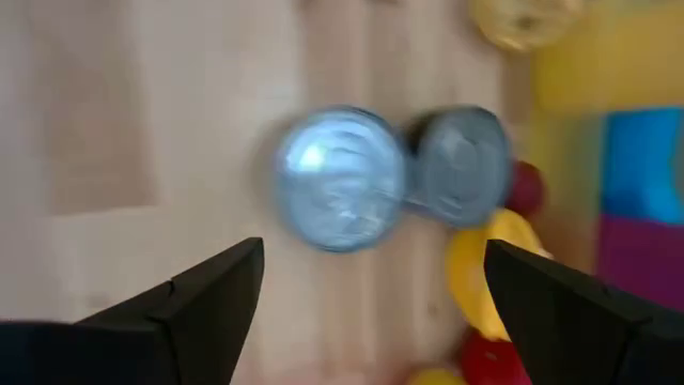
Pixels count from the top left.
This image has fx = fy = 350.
[request] In this wrist-cam shot, is the red fruit seen at (526, 194) right of the fingers?
[reply] Yes.
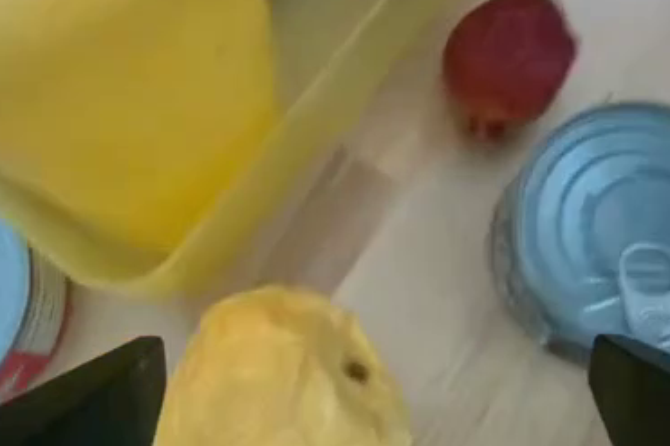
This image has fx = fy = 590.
[request] In this wrist-cam shot, is the fruit seen at (508, 55) right of the fingers?
[reply] Yes.
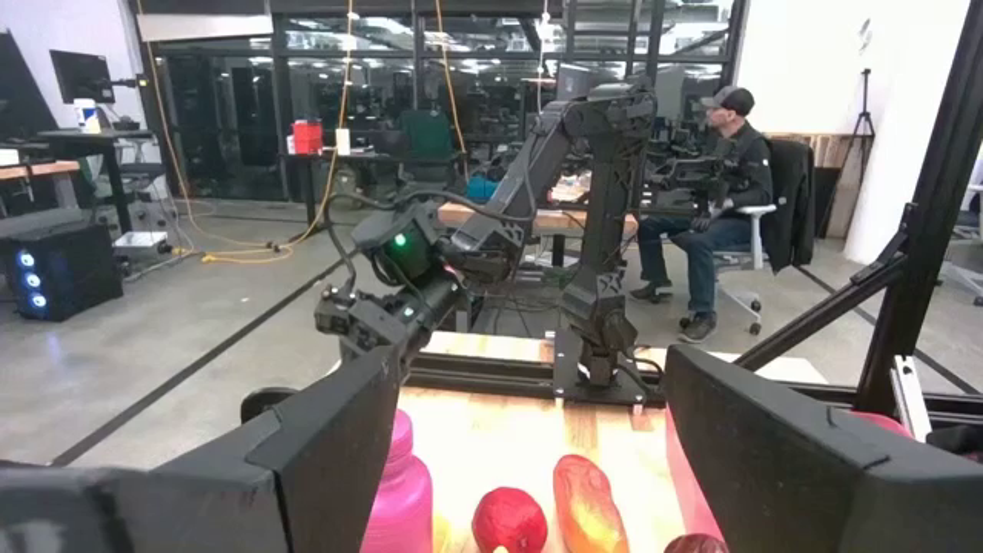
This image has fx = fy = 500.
[request] In this wrist-cam shot, is the purple bottle seen at (401, 521) right of the fingers?
[reply] No.
